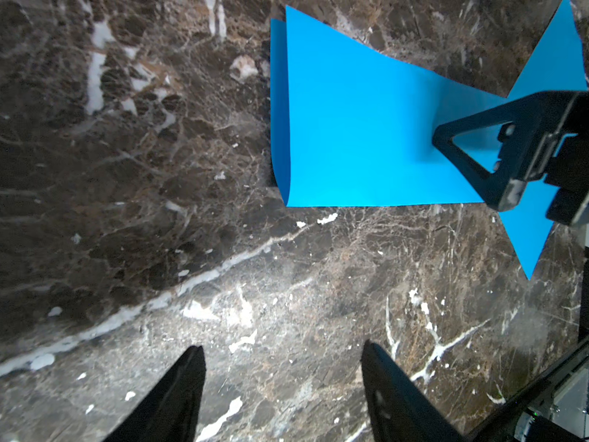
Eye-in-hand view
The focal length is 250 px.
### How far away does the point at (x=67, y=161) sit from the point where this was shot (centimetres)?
10.2 cm

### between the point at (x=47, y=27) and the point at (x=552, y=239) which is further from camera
the point at (x=552, y=239)

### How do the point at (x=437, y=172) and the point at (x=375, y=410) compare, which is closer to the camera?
the point at (x=375, y=410)

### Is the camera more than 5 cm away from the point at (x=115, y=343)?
yes

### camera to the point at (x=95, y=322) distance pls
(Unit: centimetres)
11.2 cm

